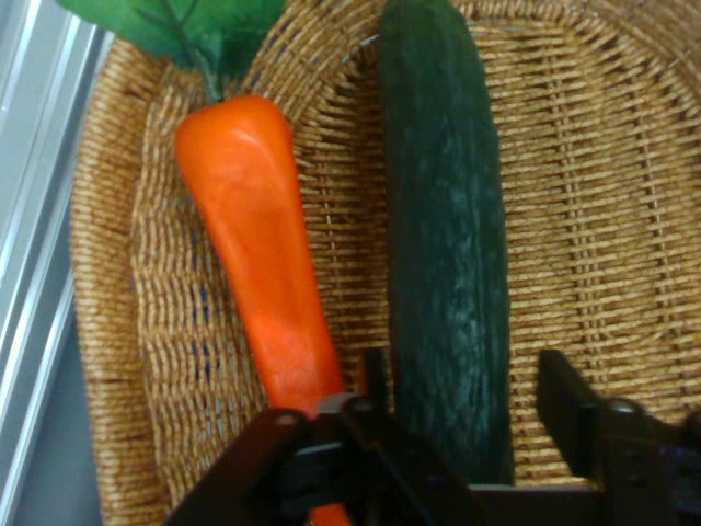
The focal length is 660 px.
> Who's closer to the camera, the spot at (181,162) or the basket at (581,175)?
The spot at (181,162).
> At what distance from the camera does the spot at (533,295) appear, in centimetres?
25.6cm.
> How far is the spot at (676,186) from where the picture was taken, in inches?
9.7in.
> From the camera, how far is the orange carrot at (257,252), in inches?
8.7in.
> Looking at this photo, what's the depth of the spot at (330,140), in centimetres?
27.1cm.
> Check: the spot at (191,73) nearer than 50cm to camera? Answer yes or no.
Yes.
